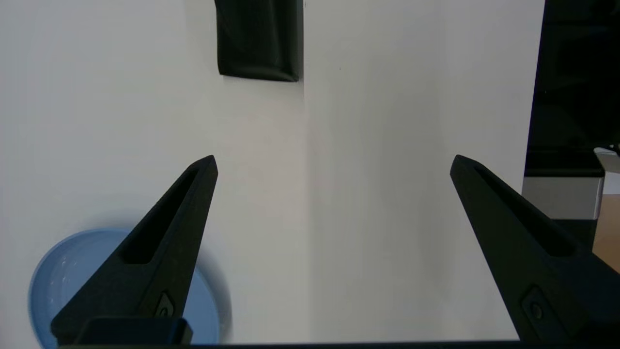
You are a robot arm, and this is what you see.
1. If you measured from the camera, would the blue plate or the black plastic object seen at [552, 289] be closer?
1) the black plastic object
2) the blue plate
1
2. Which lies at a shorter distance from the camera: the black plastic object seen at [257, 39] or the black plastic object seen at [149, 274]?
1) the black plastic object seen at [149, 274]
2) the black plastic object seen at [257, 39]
1
